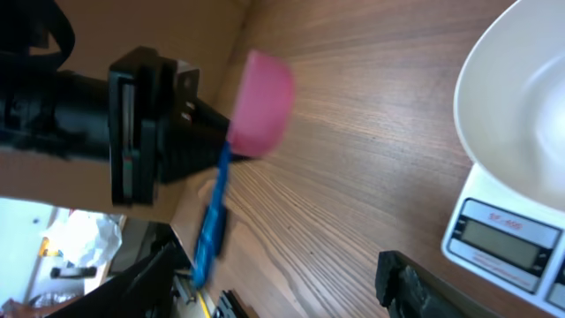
Check the length of the pink scoop. Answer in centimetres.
6.6
Could a parallel gripper set to 6 centimetres close around the pink scoop?
Yes.
How far away from the viewer does the white kitchen scale sit (centimetres)?
23.8
Need the closer of the white bowl and the pink scoop to the camera.
pink scoop
